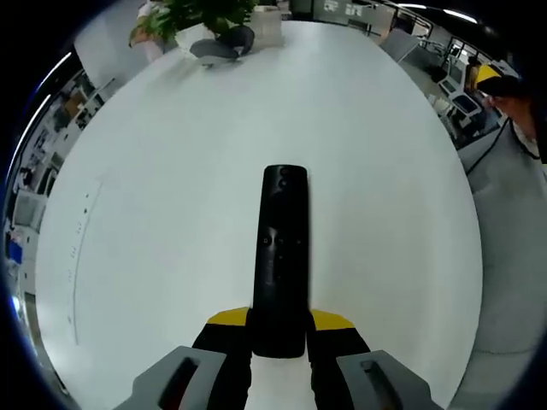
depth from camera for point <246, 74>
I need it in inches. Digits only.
10
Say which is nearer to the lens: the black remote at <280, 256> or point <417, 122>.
black remote at <280, 256>
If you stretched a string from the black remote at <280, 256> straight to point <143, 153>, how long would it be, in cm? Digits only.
25
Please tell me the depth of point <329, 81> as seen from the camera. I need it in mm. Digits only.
237
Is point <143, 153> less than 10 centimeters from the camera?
no
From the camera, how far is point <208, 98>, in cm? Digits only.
23
